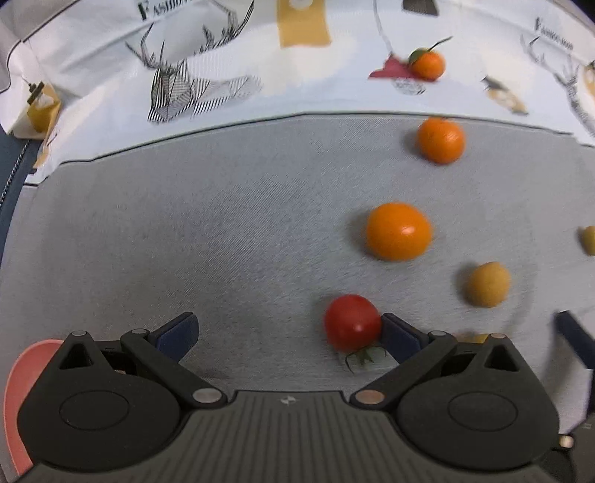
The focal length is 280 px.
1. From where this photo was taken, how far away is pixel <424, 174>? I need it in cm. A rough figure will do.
about 19 cm
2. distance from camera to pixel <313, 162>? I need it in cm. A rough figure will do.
about 20 cm
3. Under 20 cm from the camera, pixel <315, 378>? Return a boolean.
true
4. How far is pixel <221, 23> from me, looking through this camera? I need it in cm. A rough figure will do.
about 23 cm
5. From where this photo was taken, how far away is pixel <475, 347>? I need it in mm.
about 83 mm
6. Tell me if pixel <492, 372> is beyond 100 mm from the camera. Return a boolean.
false
